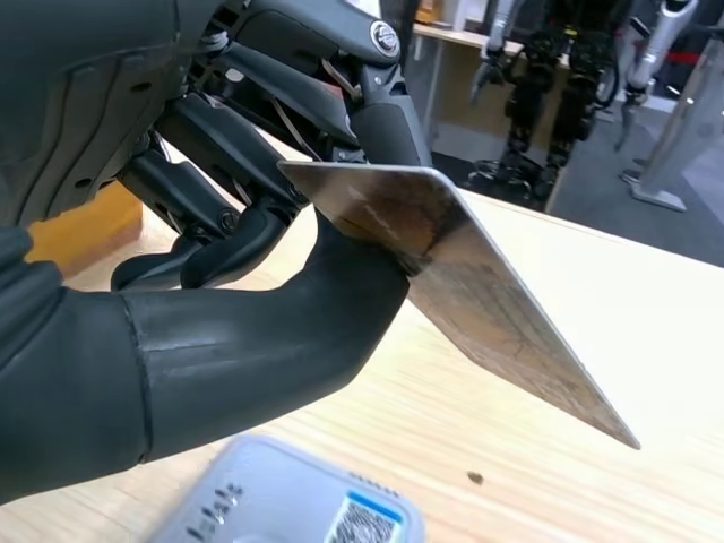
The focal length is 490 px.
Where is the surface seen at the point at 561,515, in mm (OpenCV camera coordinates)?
(91, 112, 220)

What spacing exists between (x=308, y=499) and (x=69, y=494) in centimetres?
9.7

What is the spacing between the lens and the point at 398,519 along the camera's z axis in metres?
0.174

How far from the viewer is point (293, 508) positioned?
17.1cm

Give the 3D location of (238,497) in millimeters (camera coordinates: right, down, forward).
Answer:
(-44, 80, 171)

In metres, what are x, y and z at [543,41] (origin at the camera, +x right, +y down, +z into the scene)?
(0.669, -0.847, 1.789)

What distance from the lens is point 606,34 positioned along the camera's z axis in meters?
1.656

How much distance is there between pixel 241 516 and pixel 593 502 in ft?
0.542

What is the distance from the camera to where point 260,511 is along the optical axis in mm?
168

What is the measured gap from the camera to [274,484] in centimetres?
17.8

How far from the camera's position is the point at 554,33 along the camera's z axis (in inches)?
69.04

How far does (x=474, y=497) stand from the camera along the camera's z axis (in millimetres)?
221

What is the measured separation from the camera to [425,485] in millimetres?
222

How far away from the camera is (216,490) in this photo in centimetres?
17.2
